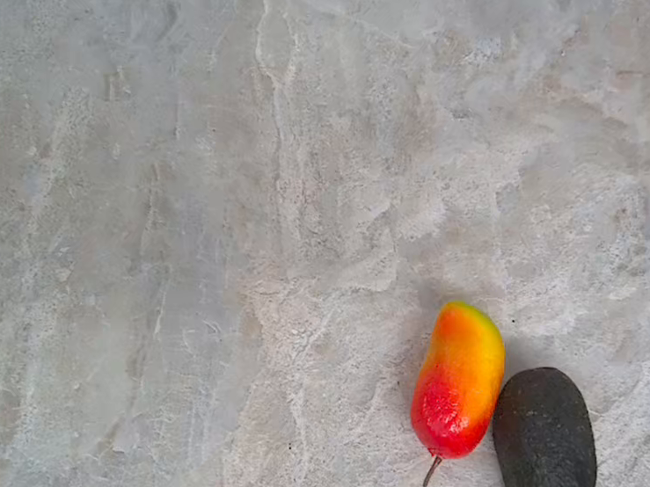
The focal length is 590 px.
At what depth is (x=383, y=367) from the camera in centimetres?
34.7

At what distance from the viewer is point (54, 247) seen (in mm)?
386

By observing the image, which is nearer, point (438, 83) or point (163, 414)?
point (163, 414)

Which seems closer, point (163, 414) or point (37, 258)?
point (163, 414)

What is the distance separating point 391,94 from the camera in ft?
1.337

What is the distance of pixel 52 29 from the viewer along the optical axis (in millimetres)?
442

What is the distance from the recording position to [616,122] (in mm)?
392

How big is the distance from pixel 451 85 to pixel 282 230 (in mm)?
147

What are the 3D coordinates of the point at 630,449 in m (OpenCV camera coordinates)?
(0.178, 0.113, 0.323)

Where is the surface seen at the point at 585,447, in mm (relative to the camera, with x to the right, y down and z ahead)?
(137, 101, 292)

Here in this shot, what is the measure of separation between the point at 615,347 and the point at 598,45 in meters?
0.196

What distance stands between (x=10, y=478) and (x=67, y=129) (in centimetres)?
20.9

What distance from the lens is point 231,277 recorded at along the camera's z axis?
0.371 m

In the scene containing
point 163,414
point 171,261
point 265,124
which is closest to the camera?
point 163,414

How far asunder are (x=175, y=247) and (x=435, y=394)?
0.602 feet

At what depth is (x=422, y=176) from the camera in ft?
1.268

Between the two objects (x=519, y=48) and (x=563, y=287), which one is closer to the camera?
(x=563, y=287)

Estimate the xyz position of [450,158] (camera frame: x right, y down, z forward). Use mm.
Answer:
(82, -49, 389)

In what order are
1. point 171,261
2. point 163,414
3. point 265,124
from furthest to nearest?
point 265,124 > point 171,261 > point 163,414

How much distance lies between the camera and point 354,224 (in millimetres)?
378

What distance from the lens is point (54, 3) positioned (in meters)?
0.449

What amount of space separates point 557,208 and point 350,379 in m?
0.166

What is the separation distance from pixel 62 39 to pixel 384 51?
0.221 meters
